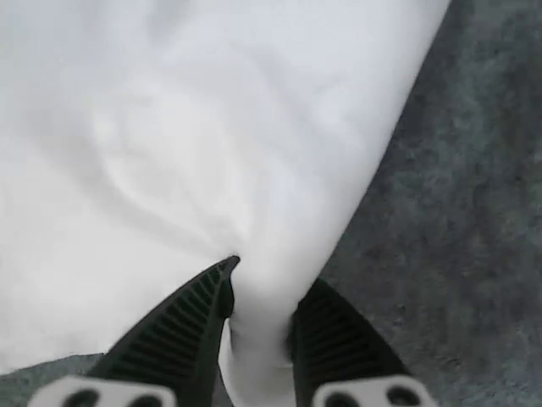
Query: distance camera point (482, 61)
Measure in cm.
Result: It's 13.1 cm away.
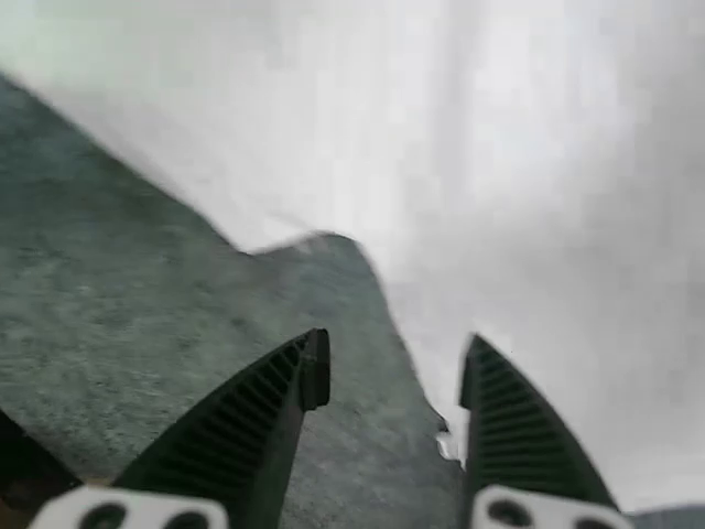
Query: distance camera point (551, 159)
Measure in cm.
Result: It's 17.0 cm away.
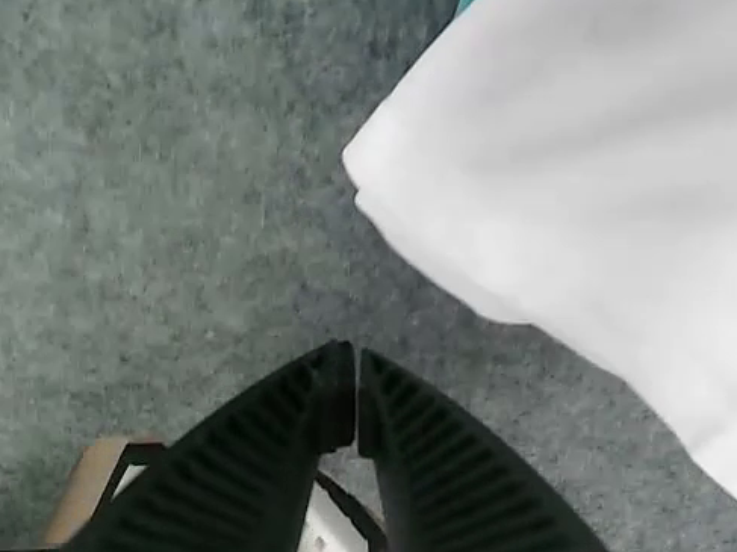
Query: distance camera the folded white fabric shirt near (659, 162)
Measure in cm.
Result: It's 15.5 cm away.
